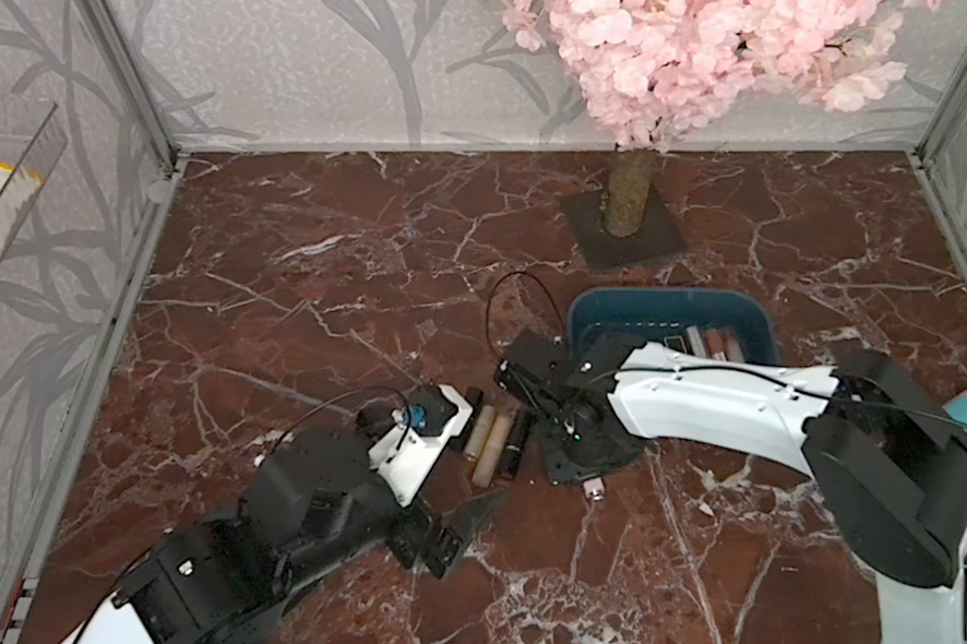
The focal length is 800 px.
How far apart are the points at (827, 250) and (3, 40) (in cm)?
105.4
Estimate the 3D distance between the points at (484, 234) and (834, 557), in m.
0.58
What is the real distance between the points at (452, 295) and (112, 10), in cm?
58.2
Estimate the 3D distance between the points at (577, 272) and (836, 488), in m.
0.61
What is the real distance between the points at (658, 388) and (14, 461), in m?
0.76
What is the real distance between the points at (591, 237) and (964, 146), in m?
0.59
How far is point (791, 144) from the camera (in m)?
1.27
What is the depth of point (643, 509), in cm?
88.3
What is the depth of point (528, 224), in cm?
114.7
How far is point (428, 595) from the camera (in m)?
0.83
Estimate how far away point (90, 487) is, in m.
0.90
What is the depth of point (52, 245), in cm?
101.1
